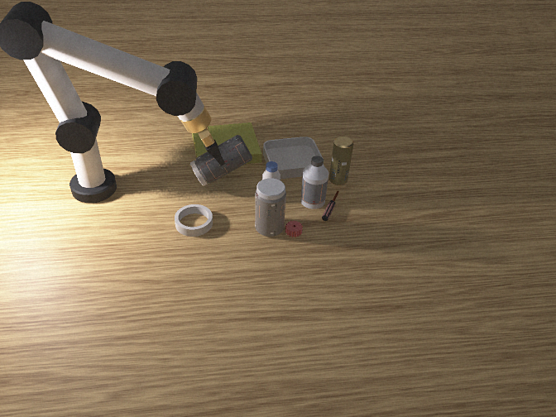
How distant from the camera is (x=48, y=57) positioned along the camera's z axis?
1123mm

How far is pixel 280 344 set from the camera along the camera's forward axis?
1058 mm

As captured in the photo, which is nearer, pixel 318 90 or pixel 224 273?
pixel 224 273

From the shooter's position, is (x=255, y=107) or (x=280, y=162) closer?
(x=280, y=162)

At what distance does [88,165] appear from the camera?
1306 millimetres

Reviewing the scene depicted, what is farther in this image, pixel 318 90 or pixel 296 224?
pixel 318 90

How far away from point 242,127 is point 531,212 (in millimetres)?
859

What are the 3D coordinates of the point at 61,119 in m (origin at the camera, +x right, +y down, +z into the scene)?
(-0.509, -0.209, 1.215)

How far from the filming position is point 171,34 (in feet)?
7.132

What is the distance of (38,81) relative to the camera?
115.0 centimetres

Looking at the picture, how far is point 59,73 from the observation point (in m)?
1.152

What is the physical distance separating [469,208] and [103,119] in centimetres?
114.4

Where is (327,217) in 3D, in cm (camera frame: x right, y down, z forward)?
(12.6, 2.2, 133.1)

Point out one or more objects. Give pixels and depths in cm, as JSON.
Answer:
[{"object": "screwdriver", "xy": [329, 208], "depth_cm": 135.5}, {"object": "gear", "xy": [294, 228], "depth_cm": 128.9}, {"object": "jar", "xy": [270, 207], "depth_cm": 122.0}]

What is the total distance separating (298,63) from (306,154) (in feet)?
2.001

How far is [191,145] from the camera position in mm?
1575

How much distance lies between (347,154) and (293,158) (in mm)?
210

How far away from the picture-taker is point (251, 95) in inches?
71.43
